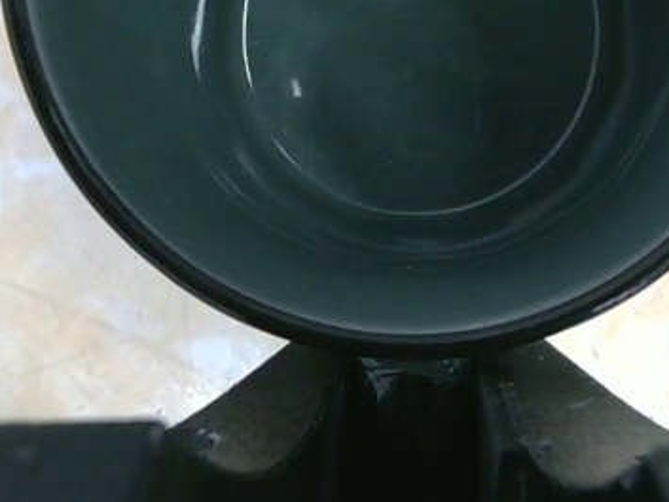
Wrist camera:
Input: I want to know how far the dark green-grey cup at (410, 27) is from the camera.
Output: 13 cm
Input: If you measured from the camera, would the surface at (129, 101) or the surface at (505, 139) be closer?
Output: the surface at (129, 101)
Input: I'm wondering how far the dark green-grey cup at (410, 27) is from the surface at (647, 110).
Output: 4 cm
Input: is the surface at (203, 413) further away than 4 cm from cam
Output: yes
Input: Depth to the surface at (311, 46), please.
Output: 13 cm
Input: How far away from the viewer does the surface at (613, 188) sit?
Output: 11 cm
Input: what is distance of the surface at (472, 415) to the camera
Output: 10 cm
